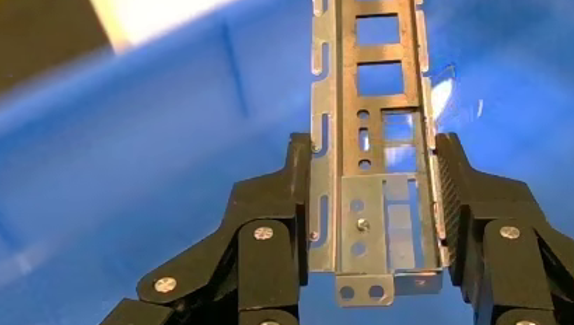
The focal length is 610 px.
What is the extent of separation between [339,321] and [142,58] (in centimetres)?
13.4

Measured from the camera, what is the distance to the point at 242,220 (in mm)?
128

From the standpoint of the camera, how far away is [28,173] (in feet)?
0.851

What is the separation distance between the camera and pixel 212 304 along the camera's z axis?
112 millimetres

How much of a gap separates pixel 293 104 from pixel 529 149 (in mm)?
120

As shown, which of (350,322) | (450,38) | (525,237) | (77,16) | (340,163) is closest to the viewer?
(525,237)

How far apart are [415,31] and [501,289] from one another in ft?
0.310

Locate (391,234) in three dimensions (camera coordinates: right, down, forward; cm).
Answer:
(2.5, 1.7, 14.6)

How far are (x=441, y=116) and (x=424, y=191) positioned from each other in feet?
0.529

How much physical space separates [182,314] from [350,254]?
1.99 inches

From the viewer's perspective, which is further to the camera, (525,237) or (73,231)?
(73,231)

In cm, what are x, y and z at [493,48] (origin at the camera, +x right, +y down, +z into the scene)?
(11.4, -6.3, 32.6)

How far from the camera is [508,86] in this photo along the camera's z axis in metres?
0.308

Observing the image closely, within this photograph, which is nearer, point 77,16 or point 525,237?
point 525,237

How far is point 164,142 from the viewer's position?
11.33 inches

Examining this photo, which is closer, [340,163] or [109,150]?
[340,163]

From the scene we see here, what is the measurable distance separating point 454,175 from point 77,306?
0.608 feet

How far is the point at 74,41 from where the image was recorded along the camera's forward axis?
0.452 m

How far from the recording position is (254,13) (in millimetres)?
273

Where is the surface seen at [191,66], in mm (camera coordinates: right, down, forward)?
(-41, -42, 271)

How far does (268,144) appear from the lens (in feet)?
1.000

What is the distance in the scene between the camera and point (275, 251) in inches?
4.52

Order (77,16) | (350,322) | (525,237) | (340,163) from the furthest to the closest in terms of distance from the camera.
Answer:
(77,16) → (350,322) → (340,163) → (525,237)
